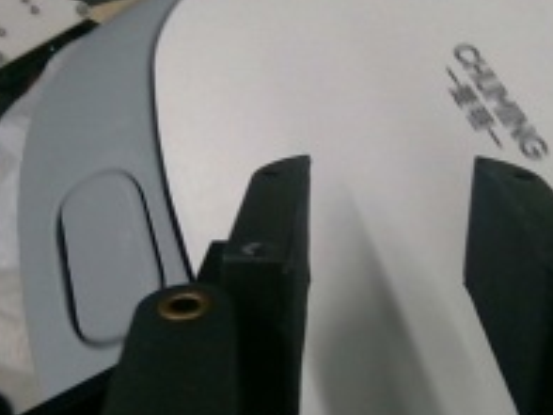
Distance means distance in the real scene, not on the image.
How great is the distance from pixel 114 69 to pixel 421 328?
0.352 ft

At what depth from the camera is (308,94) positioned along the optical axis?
14.9cm

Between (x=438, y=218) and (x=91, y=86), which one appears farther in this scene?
(x=91, y=86)

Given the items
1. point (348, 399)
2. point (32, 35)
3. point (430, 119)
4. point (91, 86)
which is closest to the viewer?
point (348, 399)

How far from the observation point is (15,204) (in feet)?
0.517

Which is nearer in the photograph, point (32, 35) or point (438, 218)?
point (438, 218)

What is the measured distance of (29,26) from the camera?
0.353m

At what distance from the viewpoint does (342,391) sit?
0.117 meters

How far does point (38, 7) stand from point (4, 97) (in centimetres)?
6.2

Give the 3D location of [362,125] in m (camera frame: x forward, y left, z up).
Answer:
(0.143, -0.021, 0.019)

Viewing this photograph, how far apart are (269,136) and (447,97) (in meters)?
0.044

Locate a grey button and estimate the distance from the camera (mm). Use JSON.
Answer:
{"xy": [102, 275], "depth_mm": 134}

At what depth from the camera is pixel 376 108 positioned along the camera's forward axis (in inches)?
5.71

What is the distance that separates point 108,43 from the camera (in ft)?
0.561

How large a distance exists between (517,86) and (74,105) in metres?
0.112

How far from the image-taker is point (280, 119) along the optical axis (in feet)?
0.480

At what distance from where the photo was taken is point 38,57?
37.3 cm

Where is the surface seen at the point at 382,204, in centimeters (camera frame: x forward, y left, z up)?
(12.6, -2.2, 0.1)
